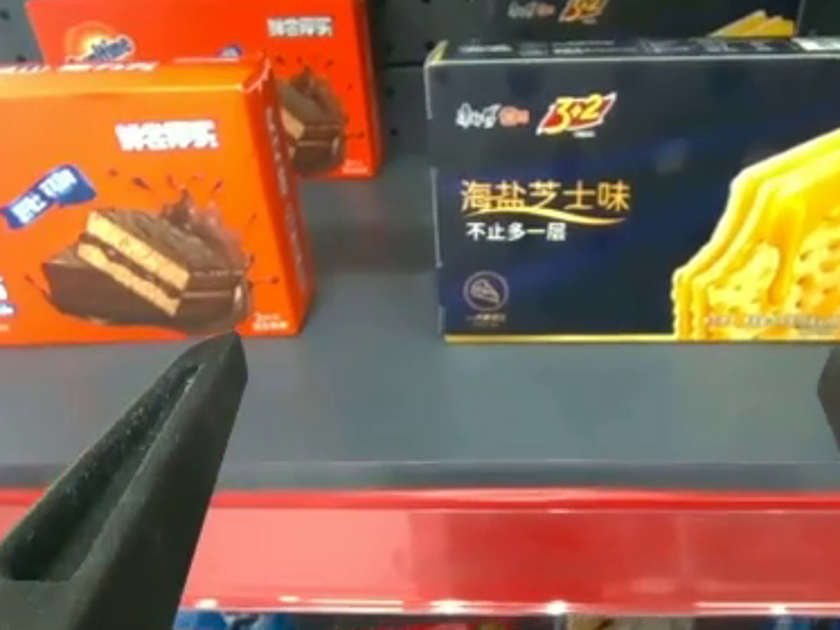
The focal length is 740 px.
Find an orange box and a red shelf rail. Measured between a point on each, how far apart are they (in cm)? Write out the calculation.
Orange box: pixel (41, 205), depth ≈ 25.9 cm
Red shelf rail: pixel (516, 552), depth ≈ 23.2 cm
Difference in the image plane ≈ 20.4 cm
Depth difference = 25.9 − 23.2 = 2.7 cm
Distance = √(difference in the image plane² + depth difference²) = √(20.4² + 2.7²) = 20.6 cm
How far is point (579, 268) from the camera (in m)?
0.267
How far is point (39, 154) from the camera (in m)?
0.248
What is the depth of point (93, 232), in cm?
26.5
